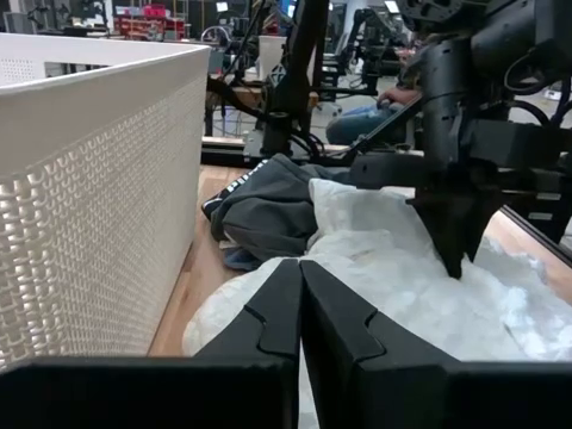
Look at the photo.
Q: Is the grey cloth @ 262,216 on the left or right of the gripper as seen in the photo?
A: left
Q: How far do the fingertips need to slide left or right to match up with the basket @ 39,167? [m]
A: left: 0.083 m
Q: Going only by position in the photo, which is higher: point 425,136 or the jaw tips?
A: point 425,136
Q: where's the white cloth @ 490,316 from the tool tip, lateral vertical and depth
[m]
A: right: 0.145 m / down: 0.098 m / forward: 0.128 m
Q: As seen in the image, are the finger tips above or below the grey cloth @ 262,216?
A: below
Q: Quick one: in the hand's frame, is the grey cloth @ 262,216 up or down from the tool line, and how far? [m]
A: down: 0.082 m
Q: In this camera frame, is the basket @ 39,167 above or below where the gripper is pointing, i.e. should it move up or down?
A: up
